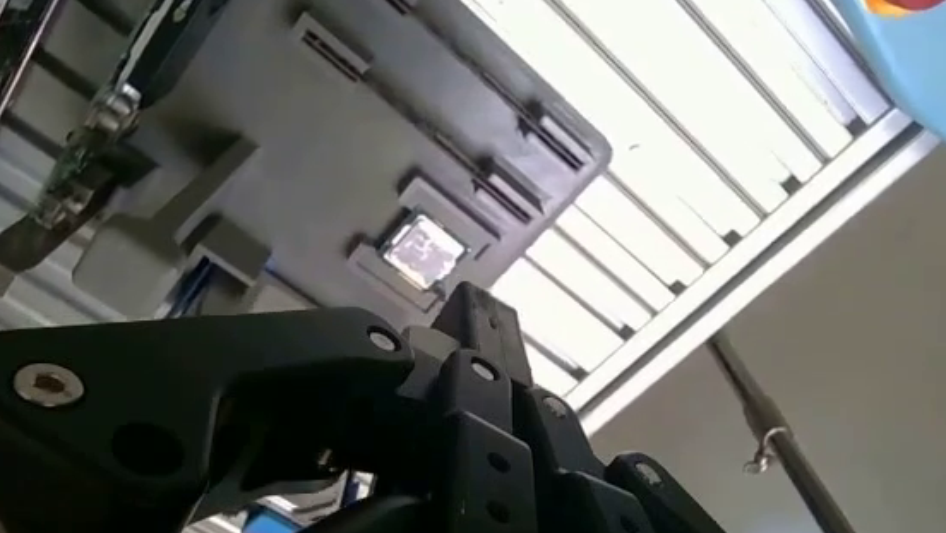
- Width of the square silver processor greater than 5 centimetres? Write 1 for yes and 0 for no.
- 0
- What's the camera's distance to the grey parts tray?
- 33.2 centimetres.
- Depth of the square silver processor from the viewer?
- 36.1 centimetres.
